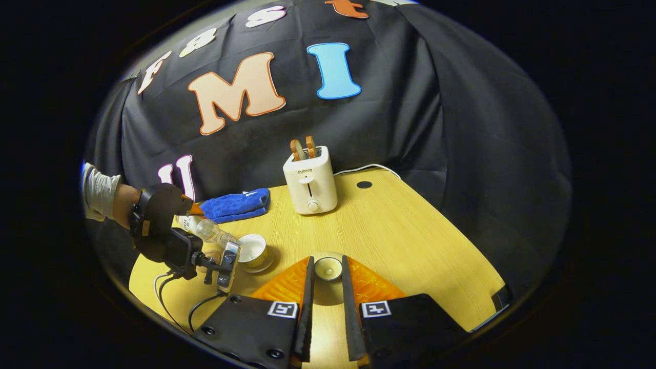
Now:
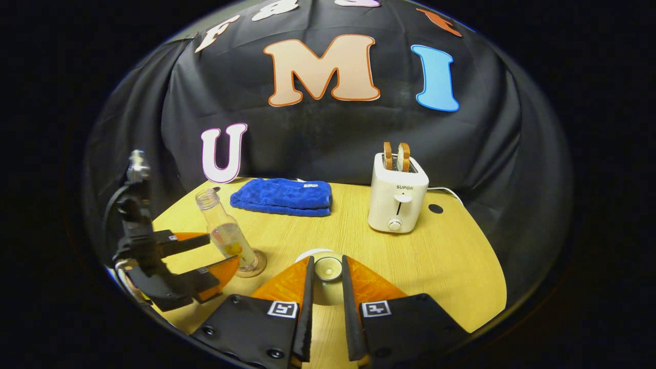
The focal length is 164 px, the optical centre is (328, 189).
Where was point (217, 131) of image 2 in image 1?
[169, 166]
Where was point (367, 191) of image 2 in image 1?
hidden
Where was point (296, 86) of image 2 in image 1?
[218, 114]
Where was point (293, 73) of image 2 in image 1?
[213, 103]
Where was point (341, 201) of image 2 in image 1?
[277, 199]
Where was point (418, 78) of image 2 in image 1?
[316, 76]
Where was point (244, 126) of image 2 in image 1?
[189, 157]
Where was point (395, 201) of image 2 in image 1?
[303, 185]
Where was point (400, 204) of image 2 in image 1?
[308, 186]
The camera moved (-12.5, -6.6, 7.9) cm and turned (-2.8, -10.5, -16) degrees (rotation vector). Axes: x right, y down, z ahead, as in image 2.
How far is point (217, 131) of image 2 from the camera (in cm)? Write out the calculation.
Match in image 1: (169, 166)
Lens distortion: too large to triangulate
Depth ≈ 57.4 cm
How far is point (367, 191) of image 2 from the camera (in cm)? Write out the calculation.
Match in image 1: hidden, so can't triangulate
Depth ≈ 59.5 cm
